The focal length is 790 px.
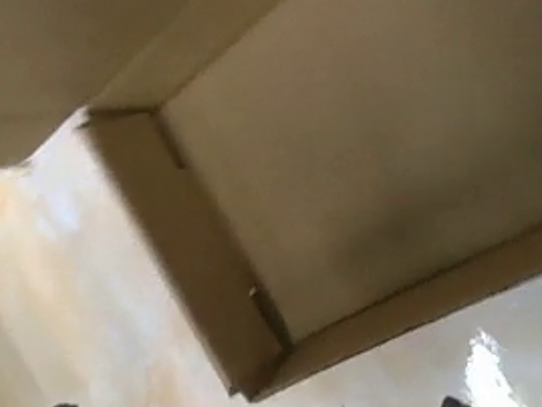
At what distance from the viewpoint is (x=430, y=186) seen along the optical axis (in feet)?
0.611

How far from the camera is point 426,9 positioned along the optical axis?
17.7cm

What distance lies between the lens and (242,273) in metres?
0.221

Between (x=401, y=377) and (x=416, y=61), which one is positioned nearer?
(x=416, y=61)

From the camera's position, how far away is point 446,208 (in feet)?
0.608

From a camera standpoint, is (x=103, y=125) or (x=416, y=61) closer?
(x=416, y=61)

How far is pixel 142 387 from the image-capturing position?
0.267 m

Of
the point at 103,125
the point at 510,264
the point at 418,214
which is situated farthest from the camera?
the point at 103,125

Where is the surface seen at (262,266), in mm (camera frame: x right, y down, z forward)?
(-2, 18, 222)

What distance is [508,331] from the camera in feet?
0.601

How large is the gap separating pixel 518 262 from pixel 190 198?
0.311ft

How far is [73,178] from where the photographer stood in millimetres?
258

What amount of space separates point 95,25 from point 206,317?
0.078 metres

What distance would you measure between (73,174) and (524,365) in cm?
15.2

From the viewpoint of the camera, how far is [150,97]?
220mm

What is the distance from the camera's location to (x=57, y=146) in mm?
259

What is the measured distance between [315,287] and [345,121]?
0.150ft

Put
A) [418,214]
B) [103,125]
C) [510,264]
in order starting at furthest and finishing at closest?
1. [103,125]
2. [418,214]
3. [510,264]

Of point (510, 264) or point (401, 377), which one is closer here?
point (510, 264)

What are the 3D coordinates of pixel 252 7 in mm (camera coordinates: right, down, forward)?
(-4, -46, 196)

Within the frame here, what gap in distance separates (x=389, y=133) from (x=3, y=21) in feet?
0.289

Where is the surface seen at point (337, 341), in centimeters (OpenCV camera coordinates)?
(1.7, 3.5, 19.7)

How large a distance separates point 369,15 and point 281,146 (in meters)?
0.041
